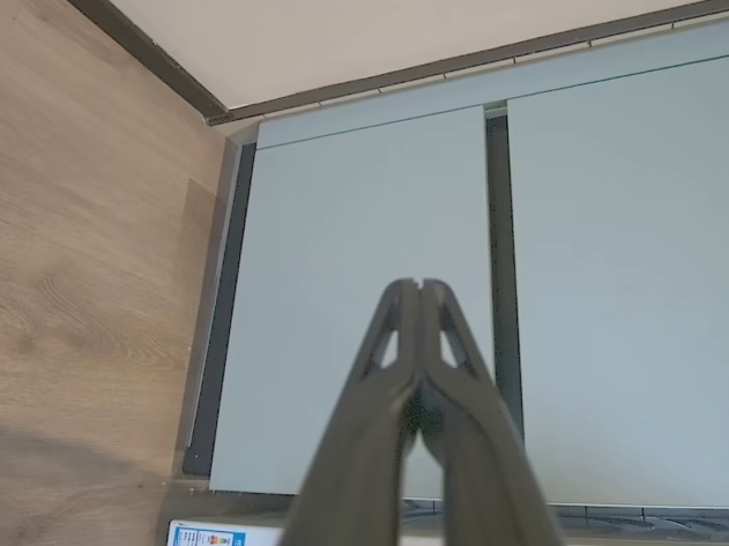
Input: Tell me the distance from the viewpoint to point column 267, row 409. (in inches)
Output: approximately 28.7 in
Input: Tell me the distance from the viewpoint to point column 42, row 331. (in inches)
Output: approximately 26.2 in
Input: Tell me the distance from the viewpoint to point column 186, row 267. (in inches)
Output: approximately 34.4 in
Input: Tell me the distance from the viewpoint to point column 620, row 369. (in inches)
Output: approximately 21.6 in
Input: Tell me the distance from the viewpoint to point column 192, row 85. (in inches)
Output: approximately 34.3 in
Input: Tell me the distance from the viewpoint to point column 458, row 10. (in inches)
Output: approximately 26.2 in
